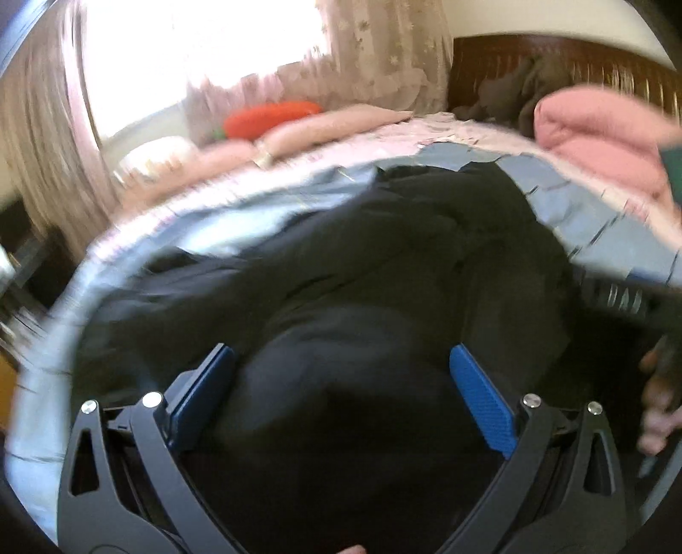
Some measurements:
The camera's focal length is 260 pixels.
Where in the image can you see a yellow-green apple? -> Not visible.
